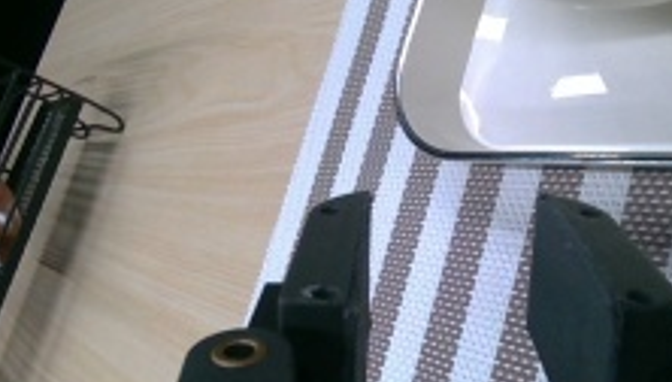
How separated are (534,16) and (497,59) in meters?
0.014

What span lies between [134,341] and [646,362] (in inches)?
9.95

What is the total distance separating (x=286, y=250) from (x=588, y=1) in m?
0.131

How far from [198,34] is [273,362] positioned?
1.024 ft

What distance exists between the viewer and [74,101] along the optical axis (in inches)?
14.88

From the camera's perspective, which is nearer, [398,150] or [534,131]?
[534,131]

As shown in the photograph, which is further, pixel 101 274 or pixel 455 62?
pixel 101 274

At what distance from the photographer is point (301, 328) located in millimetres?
73

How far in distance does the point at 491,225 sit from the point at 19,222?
0.284 meters

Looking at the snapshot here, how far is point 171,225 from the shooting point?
0.299 meters

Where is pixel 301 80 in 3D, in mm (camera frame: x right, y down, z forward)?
(-13, -42, 255)

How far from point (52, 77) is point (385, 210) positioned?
19.47 inches

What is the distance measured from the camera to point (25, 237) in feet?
1.181

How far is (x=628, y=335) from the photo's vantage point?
67 millimetres

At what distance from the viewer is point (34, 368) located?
1.217 ft

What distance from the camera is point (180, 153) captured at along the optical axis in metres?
0.318

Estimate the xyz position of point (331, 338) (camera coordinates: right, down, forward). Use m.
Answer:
(0.000, 0.016, 0.073)

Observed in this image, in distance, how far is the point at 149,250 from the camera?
306mm

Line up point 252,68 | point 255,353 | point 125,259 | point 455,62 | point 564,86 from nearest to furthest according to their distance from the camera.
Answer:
point 255,353 → point 564,86 → point 455,62 → point 252,68 → point 125,259

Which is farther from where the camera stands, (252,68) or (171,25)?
(171,25)

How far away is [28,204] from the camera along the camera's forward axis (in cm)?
36.5

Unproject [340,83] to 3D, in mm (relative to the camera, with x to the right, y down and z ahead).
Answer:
(2, -38, 232)

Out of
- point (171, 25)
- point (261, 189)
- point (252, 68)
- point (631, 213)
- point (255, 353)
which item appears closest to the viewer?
point (255, 353)
